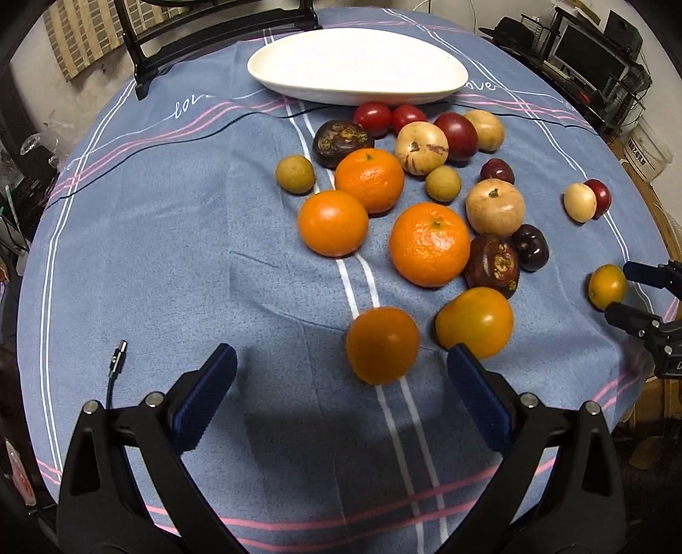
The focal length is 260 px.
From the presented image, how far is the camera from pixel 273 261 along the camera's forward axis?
151 millimetres

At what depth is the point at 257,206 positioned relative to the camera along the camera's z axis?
0.166 metres

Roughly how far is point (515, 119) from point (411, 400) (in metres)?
0.326

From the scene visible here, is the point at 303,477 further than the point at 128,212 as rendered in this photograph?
No

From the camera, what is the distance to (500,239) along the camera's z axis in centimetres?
13.8

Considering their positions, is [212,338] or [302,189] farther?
[302,189]

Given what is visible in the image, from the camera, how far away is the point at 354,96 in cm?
17.9

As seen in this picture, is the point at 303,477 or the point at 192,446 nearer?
the point at 192,446

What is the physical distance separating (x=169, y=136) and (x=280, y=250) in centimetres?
20.3

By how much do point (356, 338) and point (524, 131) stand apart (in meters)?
0.302

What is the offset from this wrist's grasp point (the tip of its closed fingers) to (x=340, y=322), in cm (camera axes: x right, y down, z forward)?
(0.0, -0.7, 0.6)

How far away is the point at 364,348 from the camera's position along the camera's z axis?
0.110 metres

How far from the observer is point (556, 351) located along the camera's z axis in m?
0.123

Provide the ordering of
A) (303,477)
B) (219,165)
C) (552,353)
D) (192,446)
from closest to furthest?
1. (192,446)
2. (303,477)
3. (552,353)
4. (219,165)

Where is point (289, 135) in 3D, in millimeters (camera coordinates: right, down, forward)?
(-44, -114, 197)

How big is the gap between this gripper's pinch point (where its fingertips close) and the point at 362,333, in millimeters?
22

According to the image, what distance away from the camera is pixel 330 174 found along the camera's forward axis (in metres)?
0.182

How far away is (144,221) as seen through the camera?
165 millimetres

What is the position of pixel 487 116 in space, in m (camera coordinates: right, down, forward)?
(0.135, -0.141, 0.182)

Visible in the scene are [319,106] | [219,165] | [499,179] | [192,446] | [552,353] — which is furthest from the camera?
[319,106]

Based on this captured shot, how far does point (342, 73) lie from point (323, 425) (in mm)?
331

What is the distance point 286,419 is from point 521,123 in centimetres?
37.1

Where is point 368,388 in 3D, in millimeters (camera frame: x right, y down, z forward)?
(14, 59, 122)

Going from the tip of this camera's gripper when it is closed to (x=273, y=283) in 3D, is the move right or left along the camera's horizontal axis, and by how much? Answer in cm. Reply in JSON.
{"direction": "left", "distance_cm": 3.9}

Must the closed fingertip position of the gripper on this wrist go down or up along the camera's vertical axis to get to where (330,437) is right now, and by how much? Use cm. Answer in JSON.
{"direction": "down", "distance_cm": 4.8}

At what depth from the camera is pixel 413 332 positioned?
0.367ft

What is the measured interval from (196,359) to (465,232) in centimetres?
16.5
